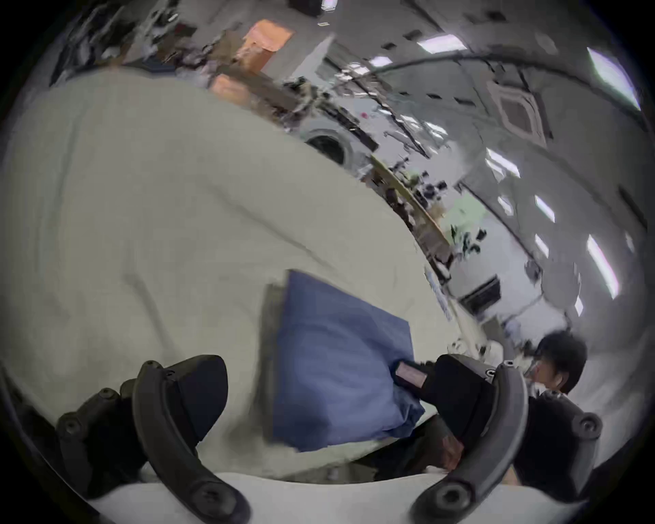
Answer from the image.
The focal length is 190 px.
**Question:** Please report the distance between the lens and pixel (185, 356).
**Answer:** Roughly 5 inches

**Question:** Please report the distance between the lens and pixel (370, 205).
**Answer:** Roughly 34 inches

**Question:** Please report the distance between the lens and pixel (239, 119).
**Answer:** Roughly 22 inches

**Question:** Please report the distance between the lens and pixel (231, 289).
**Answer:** Roughly 7 inches

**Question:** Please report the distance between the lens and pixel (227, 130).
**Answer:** Roughly 17 inches

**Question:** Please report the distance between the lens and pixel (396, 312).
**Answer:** Roughly 16 inches

